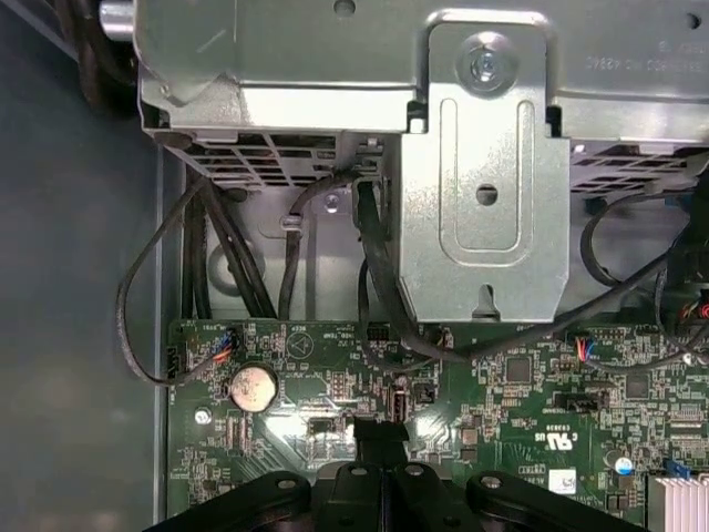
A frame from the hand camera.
Pick the nearer of pixel (351, 142) and pixel (547, 372). -> Should be pixel (351, 142).
Judging from the image, how far is pixel (638, 315) from pixel (440, 401)? Answer in centimeters. Round it. -> That's roughly 11 centimeters.
depth from camera for pixel (312, 85)
Answer in centimeters. Round it. -> Its depth is about 12 centimeters.
